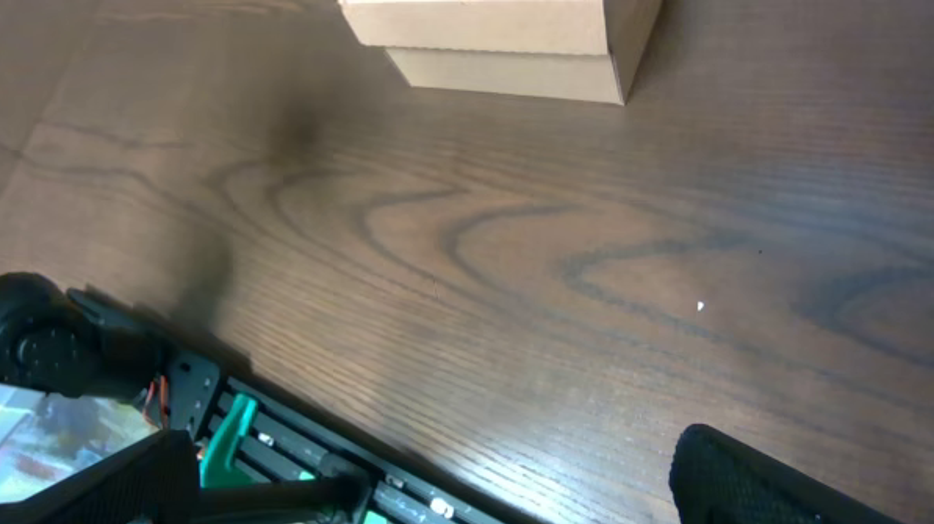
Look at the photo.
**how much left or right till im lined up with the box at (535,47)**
right by 2.6 in

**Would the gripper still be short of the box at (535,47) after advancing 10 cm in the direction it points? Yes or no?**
yes

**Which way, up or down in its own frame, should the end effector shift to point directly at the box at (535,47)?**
up

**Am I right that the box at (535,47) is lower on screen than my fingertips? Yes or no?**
no

